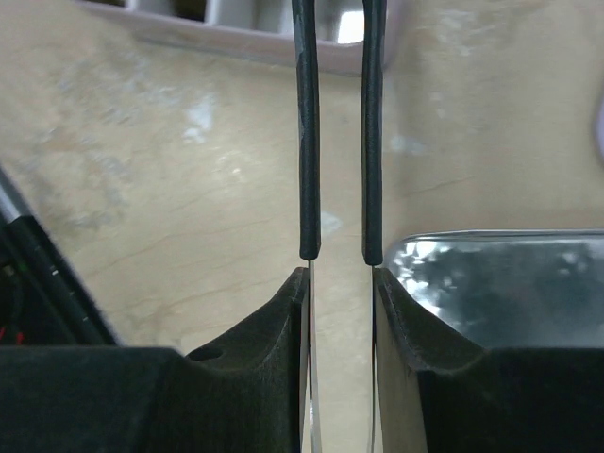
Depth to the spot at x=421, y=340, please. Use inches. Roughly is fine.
3 inches
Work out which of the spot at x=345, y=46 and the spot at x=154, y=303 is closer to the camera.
the spot at x=345, y=46
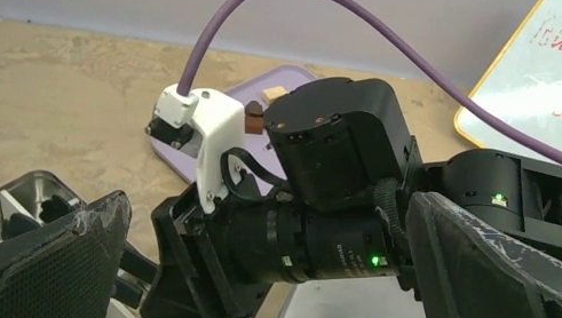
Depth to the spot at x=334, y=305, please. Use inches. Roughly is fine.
21 inches
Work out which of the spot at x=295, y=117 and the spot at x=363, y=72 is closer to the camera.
the spot at x=295, y=117
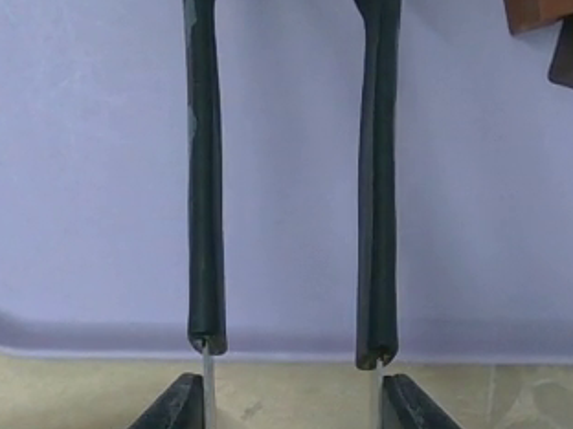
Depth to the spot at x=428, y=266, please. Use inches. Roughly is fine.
9 inches
